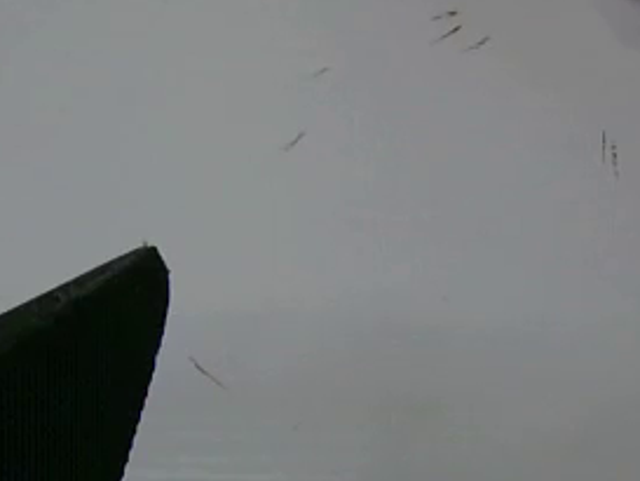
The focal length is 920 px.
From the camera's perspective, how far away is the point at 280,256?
0.323 meters

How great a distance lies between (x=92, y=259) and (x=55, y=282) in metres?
0.014

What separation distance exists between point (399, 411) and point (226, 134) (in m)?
0.133

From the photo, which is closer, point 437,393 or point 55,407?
point 55,407

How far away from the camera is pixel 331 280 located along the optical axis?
314 mm

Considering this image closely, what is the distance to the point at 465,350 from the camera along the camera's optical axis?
0.290 m

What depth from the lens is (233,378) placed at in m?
0.300

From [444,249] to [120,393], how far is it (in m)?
0.187

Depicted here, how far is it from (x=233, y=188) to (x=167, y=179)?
26 mm

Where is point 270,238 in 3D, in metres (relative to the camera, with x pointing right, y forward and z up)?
(-0.016, 0.328, 0.001)

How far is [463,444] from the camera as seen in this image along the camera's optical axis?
0.274 m

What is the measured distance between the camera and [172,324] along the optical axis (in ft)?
1.033

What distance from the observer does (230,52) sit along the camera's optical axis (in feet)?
1.260

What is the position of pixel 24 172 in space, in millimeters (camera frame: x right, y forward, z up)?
(-109, 365, 26)

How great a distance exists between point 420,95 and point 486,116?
2.8cm

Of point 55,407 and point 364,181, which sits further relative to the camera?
point 364,181

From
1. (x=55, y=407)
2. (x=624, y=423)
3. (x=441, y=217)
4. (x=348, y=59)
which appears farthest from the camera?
(x=348, y=59)

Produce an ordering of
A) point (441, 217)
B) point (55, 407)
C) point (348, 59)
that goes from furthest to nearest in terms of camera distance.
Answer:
1. point (348, 59)
2. point (441, 217)
3. point (55, 407)

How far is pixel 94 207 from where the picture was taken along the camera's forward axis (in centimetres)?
35.0

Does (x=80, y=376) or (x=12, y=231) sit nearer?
(x=80, y=376)

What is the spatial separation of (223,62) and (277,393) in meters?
0.151

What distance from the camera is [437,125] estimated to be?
1.126ft

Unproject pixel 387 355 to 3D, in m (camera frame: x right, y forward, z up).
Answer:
(0.022, 0.294, -0.036)
